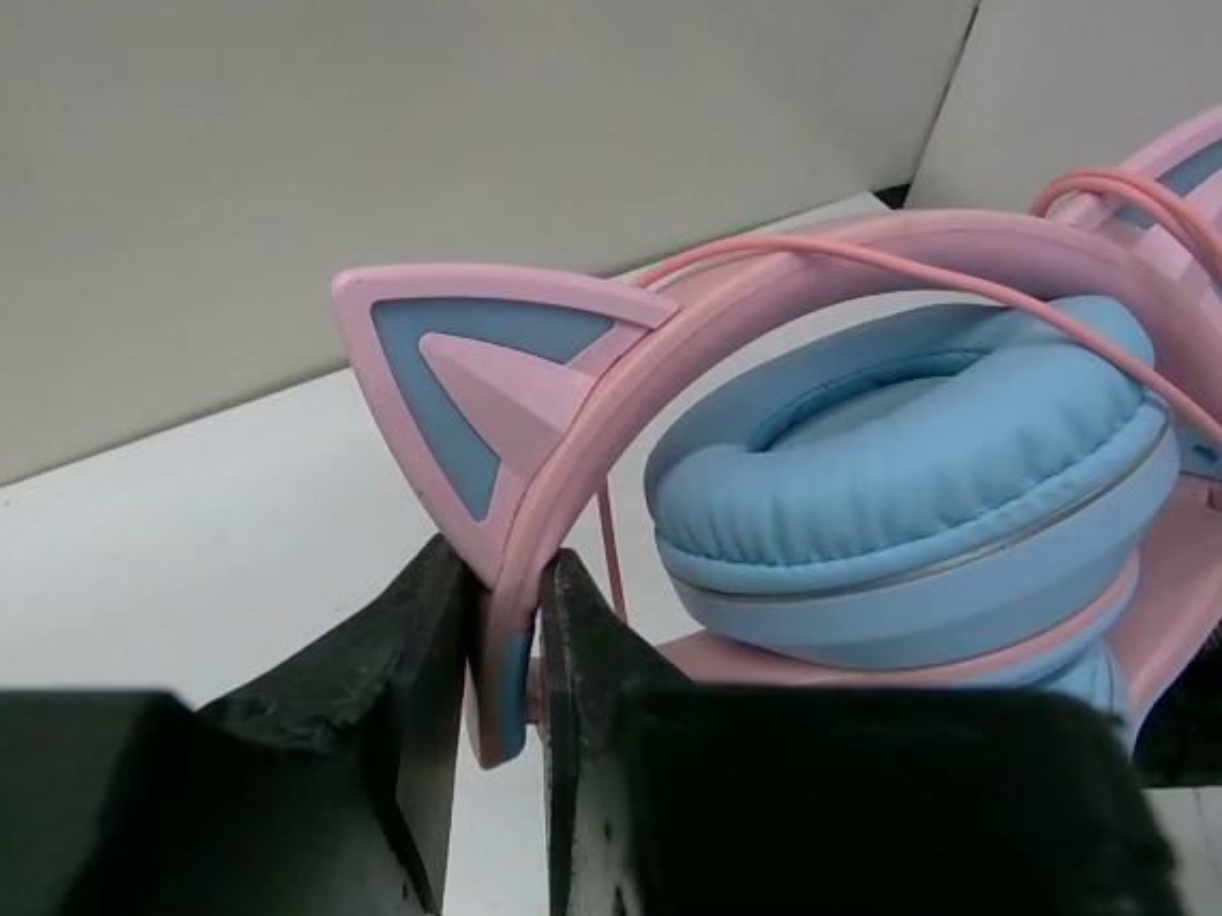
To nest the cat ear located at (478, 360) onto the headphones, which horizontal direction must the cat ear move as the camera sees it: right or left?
Right
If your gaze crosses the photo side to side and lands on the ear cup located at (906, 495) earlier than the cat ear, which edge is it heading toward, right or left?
Left
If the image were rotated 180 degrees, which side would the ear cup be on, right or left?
Left
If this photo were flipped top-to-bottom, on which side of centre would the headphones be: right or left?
Right
